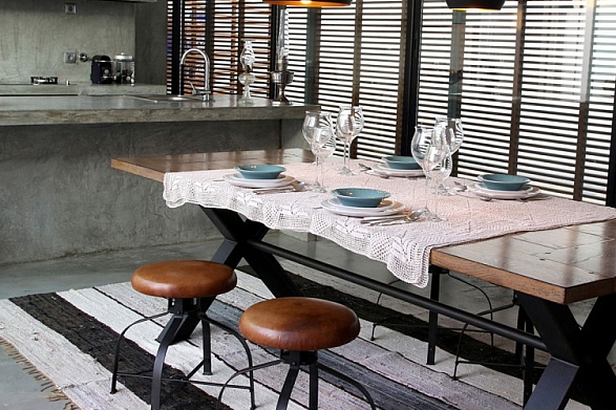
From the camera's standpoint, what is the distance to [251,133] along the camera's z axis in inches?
227

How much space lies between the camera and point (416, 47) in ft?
18.7

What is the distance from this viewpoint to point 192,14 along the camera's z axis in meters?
7.90

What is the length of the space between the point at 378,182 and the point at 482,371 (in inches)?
34.7

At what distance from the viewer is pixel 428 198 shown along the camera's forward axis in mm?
2842

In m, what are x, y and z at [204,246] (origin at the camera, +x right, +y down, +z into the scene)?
(-0.67, 0.27, 5.50)

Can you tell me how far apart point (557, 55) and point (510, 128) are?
536mm

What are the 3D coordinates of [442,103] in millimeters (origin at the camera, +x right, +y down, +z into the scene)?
(890, -675, 5543)

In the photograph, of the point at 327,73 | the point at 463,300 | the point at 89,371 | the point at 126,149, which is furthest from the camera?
the point at 327,73

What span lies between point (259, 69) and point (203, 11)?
3.45 ft

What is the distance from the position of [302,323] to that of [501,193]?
92 cm

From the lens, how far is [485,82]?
5241 millimetres

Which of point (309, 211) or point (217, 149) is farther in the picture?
point (217, 149)

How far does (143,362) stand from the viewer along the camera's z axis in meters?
3.38

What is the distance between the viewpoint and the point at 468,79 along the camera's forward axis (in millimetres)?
5357

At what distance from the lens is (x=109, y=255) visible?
204 inches

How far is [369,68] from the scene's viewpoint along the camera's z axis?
6057 millimetres

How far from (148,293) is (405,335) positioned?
1338mm

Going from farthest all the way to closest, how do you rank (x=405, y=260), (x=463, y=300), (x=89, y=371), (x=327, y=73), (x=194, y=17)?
1. (x=194, y=17)
2. (x=327, y=73)
3. (x=463, y=300)
4. (x=89, y=371)
5. (x=405, y=260)

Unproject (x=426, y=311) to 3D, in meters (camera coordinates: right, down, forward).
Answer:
(0.58, 0.52, 4.15)

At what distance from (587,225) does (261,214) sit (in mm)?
1023

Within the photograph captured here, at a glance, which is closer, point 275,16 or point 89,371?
point 89,371
